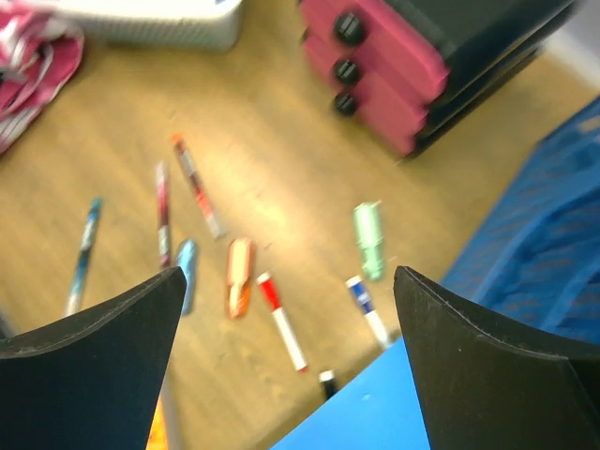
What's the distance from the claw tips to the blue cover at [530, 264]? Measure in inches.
11 inches.
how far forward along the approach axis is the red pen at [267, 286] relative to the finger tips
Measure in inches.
5 inches.
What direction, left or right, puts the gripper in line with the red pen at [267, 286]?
Left.
